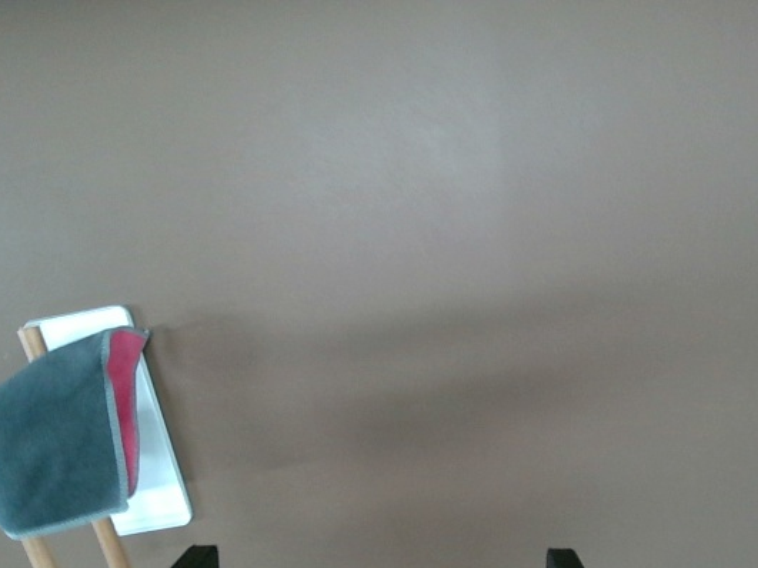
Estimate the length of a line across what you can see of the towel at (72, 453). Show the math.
Real size ≈ 14.0 cm
Edges: (41, 358), (95, 519)
Size in the image = sqrt((95 - 41)^2 + (519 - 358)^2) = 170 px
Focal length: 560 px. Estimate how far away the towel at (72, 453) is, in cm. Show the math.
Distance from the camera = focal length * real size / size in the image = 560 * 14.0 / 170 = 46.1 cm
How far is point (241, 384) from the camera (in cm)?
55.3
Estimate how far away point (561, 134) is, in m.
0.491
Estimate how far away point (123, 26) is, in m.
0.479
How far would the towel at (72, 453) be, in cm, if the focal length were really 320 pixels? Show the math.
Distance from the camera = focal length * real size / size in the image = 320 * 14.0 / 170 = 26.4 cm
